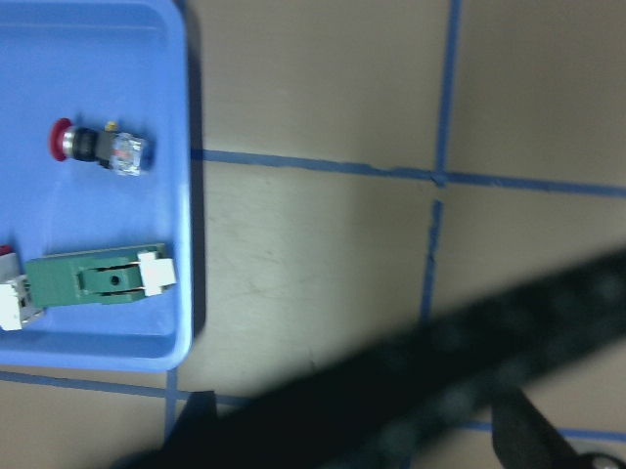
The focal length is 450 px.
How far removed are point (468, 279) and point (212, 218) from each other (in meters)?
0.250

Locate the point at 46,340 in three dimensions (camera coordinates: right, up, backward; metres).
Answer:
(-0.263, -0.104, -0.438)

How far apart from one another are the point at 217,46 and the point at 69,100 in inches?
5.75

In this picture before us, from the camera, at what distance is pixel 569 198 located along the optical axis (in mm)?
418

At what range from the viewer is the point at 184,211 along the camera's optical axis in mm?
402

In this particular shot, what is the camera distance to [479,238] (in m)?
0.426

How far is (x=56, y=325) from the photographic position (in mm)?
448

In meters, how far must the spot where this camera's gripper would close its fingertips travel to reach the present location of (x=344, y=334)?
0.287

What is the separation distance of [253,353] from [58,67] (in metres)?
0.323

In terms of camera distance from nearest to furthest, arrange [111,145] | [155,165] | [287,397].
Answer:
[111,145] → [155,165] → [287,397]

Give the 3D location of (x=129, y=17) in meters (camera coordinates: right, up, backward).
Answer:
(-0.164, 0.190, -0.395)

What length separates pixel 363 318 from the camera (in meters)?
0.441

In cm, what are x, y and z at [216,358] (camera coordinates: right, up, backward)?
(-10.0, -12.4, -45.1)

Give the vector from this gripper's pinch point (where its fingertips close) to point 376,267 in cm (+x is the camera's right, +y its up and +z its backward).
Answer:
(4.4, 2.6, -27.2)

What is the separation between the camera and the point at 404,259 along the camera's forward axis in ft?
1.413

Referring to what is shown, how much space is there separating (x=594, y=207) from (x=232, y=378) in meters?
0.383

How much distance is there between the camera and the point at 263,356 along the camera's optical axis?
1.475ft

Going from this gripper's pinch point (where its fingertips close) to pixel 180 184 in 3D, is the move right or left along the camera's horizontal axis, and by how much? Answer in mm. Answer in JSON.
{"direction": "left", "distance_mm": 133}

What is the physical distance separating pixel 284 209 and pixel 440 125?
0.162 meters

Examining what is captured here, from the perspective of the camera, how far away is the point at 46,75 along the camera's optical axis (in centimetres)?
41.3

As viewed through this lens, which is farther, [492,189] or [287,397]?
[287,397]

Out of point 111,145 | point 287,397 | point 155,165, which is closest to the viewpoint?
point 111,145

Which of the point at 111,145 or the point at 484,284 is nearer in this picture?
the point at 111,145

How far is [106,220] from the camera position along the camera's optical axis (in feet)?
1.415

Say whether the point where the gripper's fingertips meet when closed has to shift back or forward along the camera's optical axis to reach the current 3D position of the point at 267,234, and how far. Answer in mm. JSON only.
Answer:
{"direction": "forward", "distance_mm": 270}

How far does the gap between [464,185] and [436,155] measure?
3.8 cm
